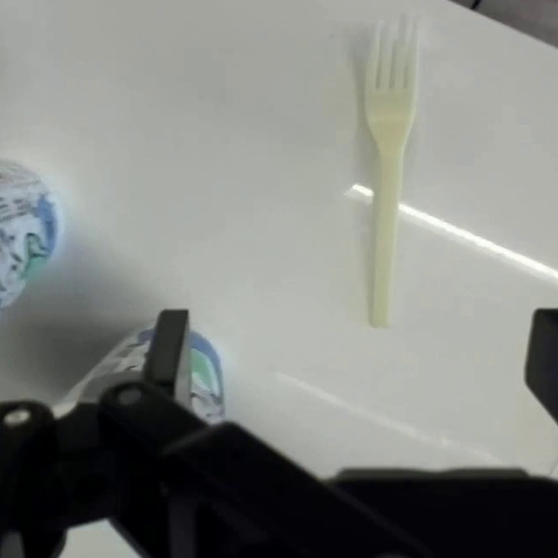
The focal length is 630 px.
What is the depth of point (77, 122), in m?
0.315
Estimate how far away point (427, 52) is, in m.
0.293
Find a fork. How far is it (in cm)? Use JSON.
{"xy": [391, 65], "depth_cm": 29.6}
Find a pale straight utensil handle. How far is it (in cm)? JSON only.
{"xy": [387, 194], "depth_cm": 31.0}
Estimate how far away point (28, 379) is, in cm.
35.3
